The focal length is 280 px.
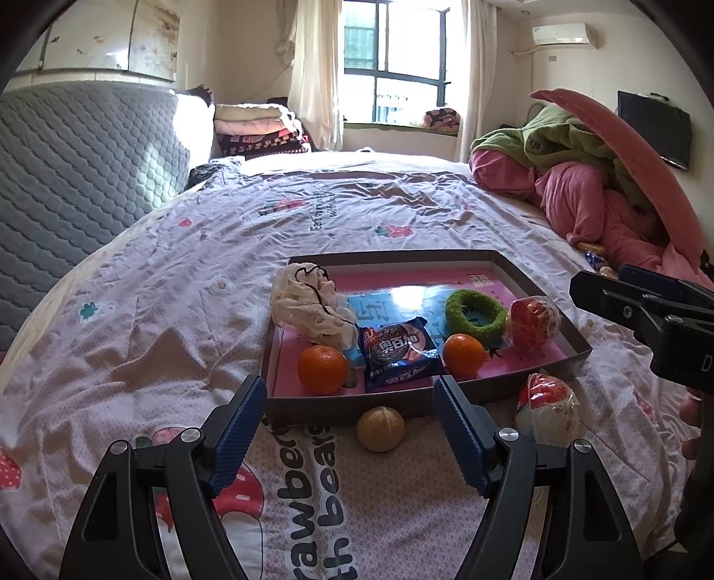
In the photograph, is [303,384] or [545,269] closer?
[303,384]

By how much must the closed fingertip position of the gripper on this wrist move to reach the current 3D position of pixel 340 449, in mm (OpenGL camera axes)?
(-8, -64, -41)

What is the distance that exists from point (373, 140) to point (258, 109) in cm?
138.9

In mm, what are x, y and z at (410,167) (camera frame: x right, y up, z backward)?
(241, 577, -1028)

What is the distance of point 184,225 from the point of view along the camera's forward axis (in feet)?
1.677

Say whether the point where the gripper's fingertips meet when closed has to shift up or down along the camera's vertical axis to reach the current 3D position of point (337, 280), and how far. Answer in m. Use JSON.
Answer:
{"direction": "up", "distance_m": 0.067}

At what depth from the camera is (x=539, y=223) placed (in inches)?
24.82

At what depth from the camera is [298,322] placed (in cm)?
21.9

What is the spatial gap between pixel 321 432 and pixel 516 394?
0.166 meters

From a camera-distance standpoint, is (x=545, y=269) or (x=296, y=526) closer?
(x=296, y=526)

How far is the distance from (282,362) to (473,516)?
20.1 cm

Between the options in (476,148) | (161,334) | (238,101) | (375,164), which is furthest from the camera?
(238,101)

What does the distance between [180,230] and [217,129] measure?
56.85 inches

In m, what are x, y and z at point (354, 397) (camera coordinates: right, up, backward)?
(0.001, -0.060, -0.175)

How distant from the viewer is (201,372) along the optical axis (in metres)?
0.235

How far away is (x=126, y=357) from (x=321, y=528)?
0.263 m

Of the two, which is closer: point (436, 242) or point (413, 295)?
point (413, 295)

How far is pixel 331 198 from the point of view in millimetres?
629

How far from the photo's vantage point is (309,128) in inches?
83.09

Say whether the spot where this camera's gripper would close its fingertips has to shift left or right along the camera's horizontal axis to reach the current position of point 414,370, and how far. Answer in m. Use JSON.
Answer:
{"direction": "right", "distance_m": 0.049}

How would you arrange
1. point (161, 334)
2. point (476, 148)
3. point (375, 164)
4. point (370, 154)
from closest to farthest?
point (161, 334) < point (476, 148) < point (375, 164) < point (370, 154)

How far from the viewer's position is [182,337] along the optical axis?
0.804ft

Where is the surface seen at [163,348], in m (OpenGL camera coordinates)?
(-0.195, -0.044, -0.234)

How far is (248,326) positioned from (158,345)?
0.103 metres

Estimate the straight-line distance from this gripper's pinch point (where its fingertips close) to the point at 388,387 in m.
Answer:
0.093

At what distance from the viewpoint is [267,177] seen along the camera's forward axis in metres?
0.844

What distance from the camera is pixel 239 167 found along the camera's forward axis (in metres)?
1.193
